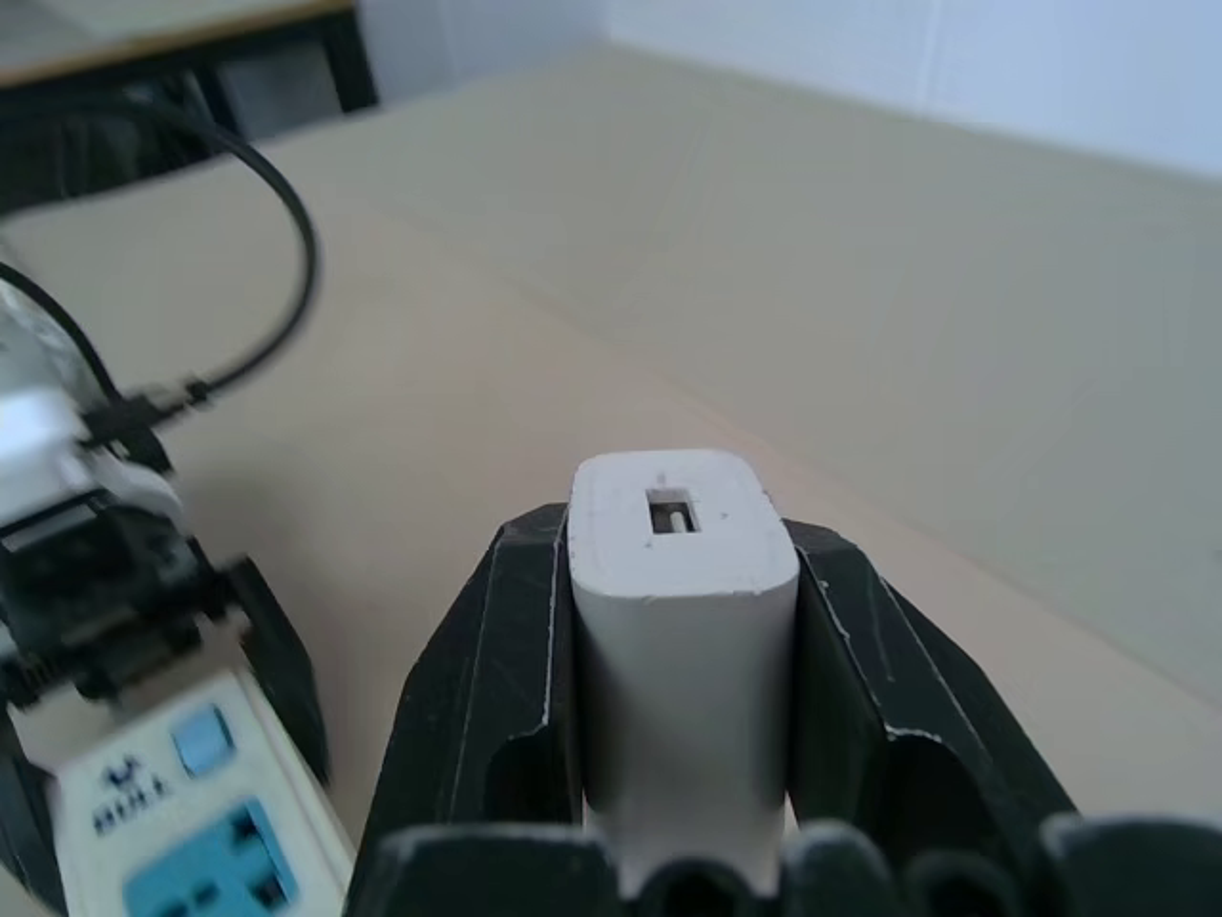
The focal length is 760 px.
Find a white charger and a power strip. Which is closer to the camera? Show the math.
White charger: at (680, 549), depth ≈ 7.3 cm
Power strip: at (193, 816), depth ≈ 18.8 cm
Compare the depths: 7.3 < 18.8
Closer to the camera: white charger
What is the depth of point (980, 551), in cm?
27.9
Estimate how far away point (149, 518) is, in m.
0.217
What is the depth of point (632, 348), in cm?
37.9
